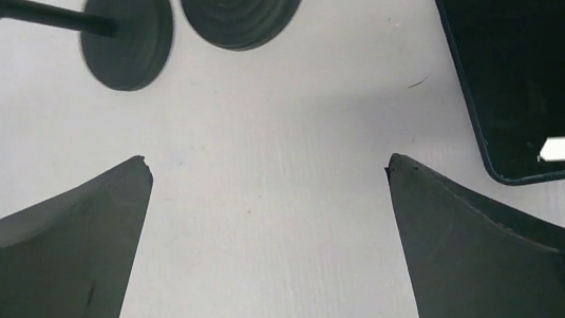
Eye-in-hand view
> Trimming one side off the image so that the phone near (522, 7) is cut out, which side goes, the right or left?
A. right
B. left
A.
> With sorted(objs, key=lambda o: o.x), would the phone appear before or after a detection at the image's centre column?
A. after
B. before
A.
